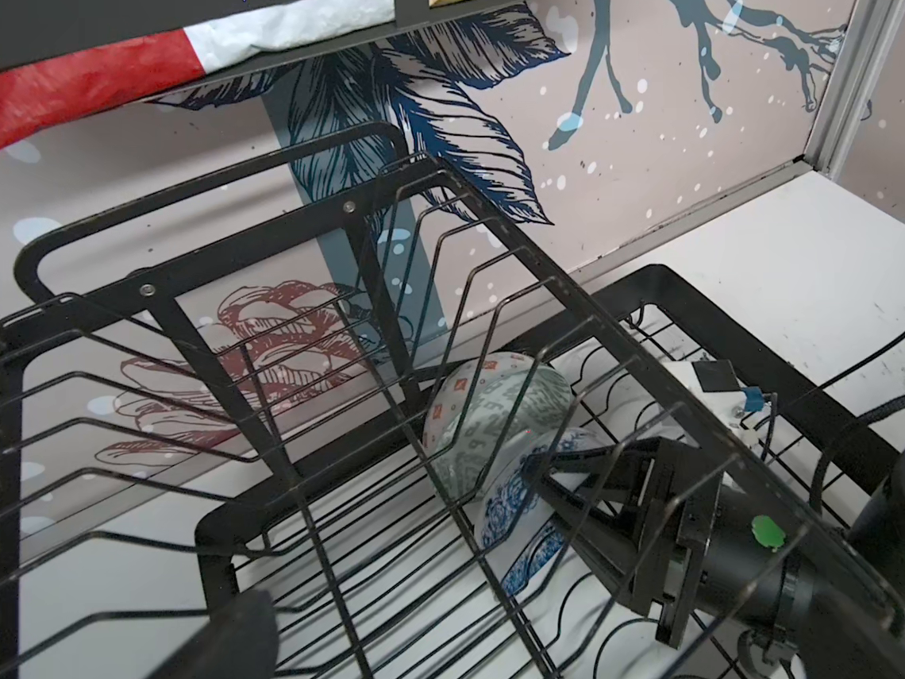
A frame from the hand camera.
(1) Quick one: is the gripper right or left of the grey-green bowl at pixel (501,419) in the frame? Answer in JSON.
Solution: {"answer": "right"}
(2) Going by the picture alone, is the grey-green bowl at pixel (501,419) up or down from the blue-white bowl at pixel (517,533)? One word. Answer in JSON.
Solution: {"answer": "up"}
